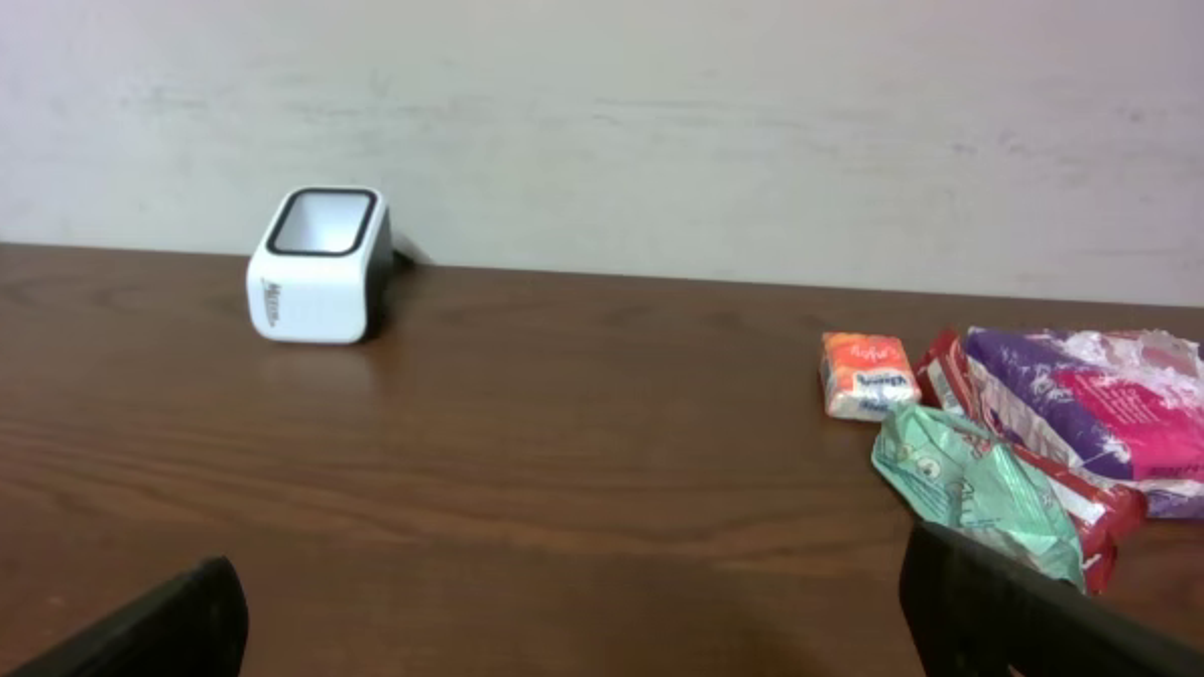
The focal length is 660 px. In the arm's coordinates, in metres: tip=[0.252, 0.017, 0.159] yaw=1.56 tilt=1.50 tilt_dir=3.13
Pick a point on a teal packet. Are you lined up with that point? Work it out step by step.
Teal packet: pixel (973, 490)
Where the gripper would land, going straight down: below the image
Offset right in the image ~ 0.208 m
Offset up in the image ~ 0.185 m
Image right, in the arm's axes = (cos(yaw), sin(yaw)) = (cos(1.56), sin(1.56)) = (0.011, 1.000)
Image up, in the arm's axes = (-sin(yaw), cos(yaw)) = (-1.000, 0.011)
Move = offset right * image right + offset up * image up = 0.208 * (0.011, 1.000) + 0.185 * (-1.000, 0.011) = (-0.183, 0.210) m
Goal = tip + move = (0.252, 0.017) + (-0.183, 0.210) = (0.069, 0.227) m
Length of the move = sqrt((-0.183)**2 + 0.210**2) = 0.279 m
Lined up (within 0.02 m)? 0.279 >= 0.02, so no
